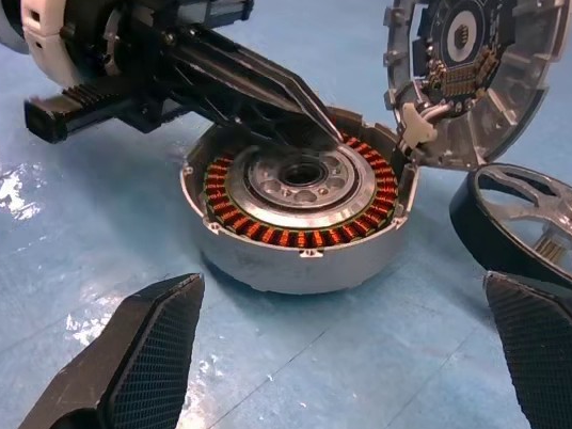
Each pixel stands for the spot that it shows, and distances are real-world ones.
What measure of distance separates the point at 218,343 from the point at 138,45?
118 millimetres

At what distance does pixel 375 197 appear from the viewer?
0.562 feet

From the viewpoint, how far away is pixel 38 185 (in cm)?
21.1

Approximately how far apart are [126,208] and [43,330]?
0.216 ft

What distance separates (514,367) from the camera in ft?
0.287

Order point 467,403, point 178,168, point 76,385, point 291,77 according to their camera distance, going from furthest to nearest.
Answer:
1. point 178,168
2. point 291,77
3. point 467,403
4. point 76,385

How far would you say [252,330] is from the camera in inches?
6.15

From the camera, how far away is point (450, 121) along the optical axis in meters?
0.153

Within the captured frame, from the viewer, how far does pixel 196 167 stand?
0.175 metres

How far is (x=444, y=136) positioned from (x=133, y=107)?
12.3 centimetres

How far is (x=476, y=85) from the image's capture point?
0.144m

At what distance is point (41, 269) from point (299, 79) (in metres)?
0.132

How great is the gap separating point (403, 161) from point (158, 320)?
0.136m

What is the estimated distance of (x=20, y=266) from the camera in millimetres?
175

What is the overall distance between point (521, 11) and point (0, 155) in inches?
9.68

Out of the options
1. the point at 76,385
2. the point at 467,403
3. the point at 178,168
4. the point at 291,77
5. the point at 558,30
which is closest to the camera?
the point at 76,385

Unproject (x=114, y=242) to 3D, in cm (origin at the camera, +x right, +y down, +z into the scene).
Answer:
(-7.5, 1.3, 18.5)

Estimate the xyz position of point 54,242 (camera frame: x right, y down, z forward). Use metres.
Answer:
(-0.101, 0.013, 0.185)

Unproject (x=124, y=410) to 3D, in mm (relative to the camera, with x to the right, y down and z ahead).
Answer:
(-25, 30, 63)

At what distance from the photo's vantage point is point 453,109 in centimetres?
15.6

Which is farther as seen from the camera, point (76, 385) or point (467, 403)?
point (467, 403)

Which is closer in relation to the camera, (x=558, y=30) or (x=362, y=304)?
(x=558, y=30)

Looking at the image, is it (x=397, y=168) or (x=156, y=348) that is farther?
(x=397, y=168)
